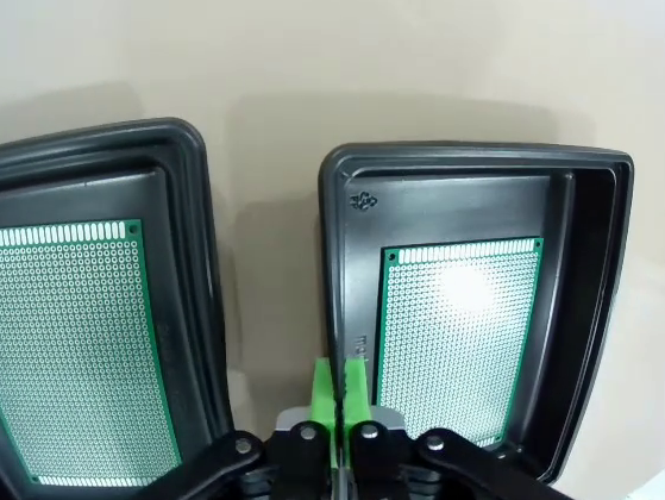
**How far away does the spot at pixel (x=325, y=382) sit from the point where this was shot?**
13.0 centimeters

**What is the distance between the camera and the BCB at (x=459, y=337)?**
16.8 centimeters

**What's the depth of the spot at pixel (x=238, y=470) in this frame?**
8.9 centimeters

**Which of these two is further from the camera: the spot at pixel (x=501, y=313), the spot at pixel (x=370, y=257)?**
The spot at pixel (x=501, y=313)

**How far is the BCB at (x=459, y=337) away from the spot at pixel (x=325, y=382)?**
6.7 centimeters

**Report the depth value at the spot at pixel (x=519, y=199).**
15.6 centimeters

